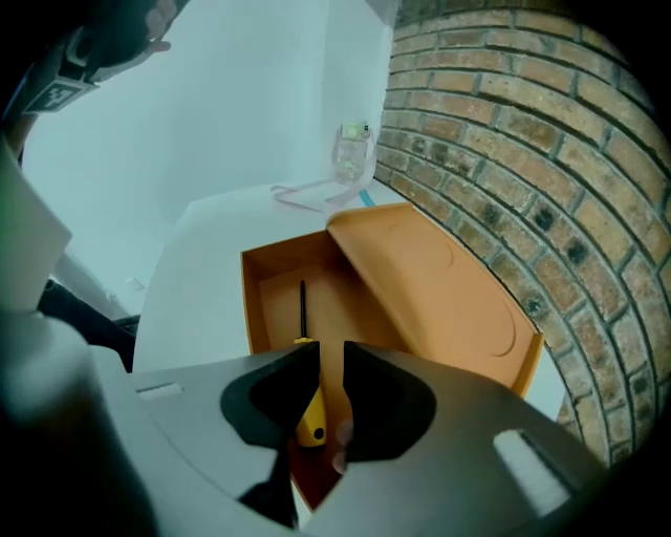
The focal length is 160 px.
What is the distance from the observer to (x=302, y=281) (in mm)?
204

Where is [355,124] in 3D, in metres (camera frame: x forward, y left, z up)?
(0.315, -0.055, 0.354)

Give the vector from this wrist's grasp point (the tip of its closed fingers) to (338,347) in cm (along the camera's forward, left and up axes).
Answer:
(5.1, -1.1, -3.5)

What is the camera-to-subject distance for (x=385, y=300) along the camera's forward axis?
4.99 inches

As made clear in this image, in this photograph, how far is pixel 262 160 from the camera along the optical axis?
0.384 m

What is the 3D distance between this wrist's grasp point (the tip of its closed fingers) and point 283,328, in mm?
79

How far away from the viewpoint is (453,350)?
0.097 meters

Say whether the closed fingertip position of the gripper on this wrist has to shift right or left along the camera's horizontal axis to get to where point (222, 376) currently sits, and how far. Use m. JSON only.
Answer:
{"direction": "left", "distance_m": 0.037}

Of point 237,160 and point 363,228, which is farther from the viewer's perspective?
point 237,160

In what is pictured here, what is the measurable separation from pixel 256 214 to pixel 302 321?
25.9 cm

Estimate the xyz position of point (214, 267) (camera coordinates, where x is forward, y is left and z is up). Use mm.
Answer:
(210, 185, -4)

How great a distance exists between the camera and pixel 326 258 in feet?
0.725

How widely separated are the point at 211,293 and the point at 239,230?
140 mm

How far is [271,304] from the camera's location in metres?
0.182

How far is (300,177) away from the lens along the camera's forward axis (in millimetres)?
462

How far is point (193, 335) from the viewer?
0.141m

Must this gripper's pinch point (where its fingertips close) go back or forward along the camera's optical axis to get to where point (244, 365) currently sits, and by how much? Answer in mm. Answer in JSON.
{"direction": "back", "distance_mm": 48}

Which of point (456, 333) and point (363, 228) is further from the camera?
point (363, 228)

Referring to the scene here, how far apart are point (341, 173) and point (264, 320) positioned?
434mm

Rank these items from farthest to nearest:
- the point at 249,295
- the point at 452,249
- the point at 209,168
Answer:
the point at 209,168 → the point at 452,249 → the point at 249,295

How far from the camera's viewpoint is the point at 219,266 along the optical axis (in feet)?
0.696

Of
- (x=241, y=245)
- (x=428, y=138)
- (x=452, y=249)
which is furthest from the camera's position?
(x=428, y=138)

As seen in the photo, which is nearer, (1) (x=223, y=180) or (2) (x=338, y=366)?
(2) (x=338, y=366)

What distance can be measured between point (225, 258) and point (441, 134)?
1.650ft

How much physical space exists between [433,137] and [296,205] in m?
0.365

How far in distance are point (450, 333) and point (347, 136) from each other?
1.499ft

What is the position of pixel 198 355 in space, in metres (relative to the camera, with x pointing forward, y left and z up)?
(0.129, 0.151, -0.100)
